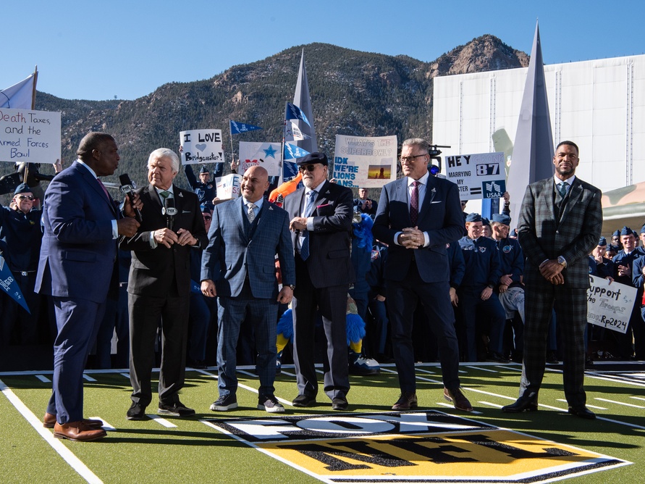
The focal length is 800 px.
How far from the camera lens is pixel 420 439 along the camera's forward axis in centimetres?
575

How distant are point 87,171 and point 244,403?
276 cm

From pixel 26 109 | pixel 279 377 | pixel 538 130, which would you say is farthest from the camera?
pixel 538 130

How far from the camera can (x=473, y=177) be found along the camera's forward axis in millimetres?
16203

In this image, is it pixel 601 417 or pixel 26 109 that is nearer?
pixel 601 417

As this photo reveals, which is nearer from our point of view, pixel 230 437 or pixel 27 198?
pixel 230 437

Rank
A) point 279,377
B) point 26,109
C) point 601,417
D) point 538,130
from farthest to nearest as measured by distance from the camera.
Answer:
point 538,130, point 26,109, point 279,377, point 601,417

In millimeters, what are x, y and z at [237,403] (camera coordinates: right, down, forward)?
(-777, 1484, 7356)

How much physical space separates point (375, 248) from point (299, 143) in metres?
6.33

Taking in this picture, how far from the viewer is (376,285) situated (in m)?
11.6

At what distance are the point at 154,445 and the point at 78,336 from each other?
3.06ft

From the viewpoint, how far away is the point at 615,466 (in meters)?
5.11

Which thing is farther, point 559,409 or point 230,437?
point 559,409

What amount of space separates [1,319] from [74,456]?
547 centimetres

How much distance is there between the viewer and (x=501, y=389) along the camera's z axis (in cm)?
873

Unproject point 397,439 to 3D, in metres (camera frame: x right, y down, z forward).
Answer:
(0.54, 1.41, 5.74)

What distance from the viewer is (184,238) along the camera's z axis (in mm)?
6457

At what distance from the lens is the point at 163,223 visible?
659 cm

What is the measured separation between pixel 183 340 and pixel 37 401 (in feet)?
5.16

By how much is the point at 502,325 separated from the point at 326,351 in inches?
189

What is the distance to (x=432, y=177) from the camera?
7.43m

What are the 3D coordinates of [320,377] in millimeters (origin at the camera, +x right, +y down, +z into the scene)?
(-26, 1595, 9493)

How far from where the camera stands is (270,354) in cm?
717
